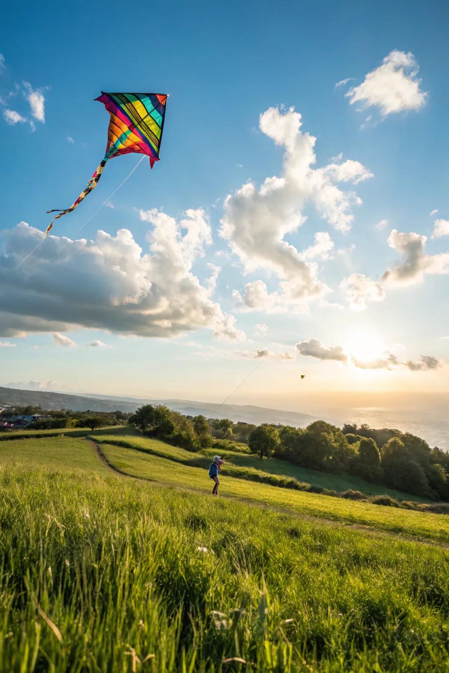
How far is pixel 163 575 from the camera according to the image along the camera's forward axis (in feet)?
10.5

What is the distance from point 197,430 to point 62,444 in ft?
121

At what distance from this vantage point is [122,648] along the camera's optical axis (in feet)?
5.73

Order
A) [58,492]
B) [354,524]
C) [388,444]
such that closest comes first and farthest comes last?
[58,492]
[354,524]
[388,444]

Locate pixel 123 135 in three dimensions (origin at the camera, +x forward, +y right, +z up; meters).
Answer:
(10.56, -3.29, 6.55)

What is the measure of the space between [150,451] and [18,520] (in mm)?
44029

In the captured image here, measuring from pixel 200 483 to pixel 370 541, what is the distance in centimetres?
2013

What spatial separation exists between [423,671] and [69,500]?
5743 mm

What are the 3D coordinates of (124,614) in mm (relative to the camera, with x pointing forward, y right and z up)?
(2018, -624, -1732)

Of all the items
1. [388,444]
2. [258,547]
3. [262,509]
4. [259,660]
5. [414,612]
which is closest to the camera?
[259,660]

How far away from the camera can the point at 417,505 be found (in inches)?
1340

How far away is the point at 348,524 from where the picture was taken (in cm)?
1628

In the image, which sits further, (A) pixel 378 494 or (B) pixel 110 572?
(A) pixel 378 494

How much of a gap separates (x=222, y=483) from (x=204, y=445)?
132 feet

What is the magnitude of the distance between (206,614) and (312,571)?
3247 millimetres

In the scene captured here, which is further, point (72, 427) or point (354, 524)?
point (72, 427)

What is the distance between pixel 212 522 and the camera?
7.96 meters

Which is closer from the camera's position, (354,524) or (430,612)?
(430,612)

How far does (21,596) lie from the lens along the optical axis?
280 cm

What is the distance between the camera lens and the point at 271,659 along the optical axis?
201 centimetres

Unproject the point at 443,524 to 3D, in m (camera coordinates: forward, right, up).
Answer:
(18.64, 12.58, -10.81)

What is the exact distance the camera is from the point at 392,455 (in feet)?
219

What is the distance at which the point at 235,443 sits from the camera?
260 feet
